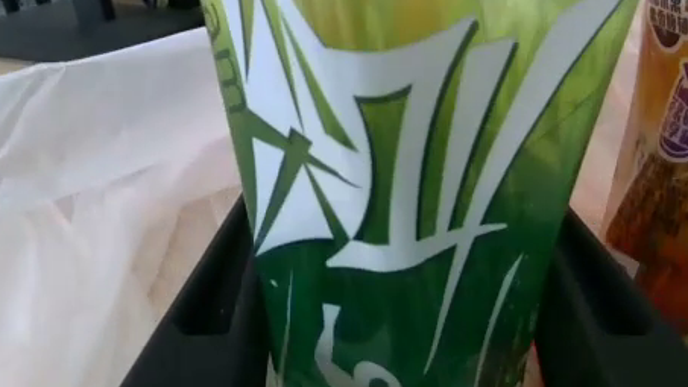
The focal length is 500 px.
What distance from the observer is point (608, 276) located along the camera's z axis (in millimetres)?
88

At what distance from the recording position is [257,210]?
79mm

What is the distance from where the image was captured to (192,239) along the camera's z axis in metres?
0.211

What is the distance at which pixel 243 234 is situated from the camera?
10.3cm

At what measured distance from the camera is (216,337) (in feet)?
0.259

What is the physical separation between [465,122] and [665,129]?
0.212 ft

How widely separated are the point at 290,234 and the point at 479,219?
1.12 inches

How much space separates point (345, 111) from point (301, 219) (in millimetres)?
18

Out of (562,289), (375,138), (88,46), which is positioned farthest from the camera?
(88,46)

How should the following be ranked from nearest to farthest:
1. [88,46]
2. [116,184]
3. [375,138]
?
[375,138] < [116,184] < [88,46]

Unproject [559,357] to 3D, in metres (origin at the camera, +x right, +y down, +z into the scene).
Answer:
(0.038, 0.029, 0.085)

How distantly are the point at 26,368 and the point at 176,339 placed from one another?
0.339 ft

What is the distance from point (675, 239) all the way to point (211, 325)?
0.101 m

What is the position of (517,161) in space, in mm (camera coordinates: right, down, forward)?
(24, -4, 69)

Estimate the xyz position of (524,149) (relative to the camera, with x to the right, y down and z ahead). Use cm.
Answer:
(2.5, -0.6, 6.9)

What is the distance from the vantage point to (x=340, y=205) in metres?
0.071

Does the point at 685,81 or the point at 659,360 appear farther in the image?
the point at 685,81

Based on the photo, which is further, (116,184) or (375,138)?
(116,184)

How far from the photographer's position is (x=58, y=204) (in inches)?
6.54

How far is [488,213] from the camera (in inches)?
2.84

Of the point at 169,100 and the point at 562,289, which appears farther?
the point at 169,100

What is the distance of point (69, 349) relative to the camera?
6.28 inches
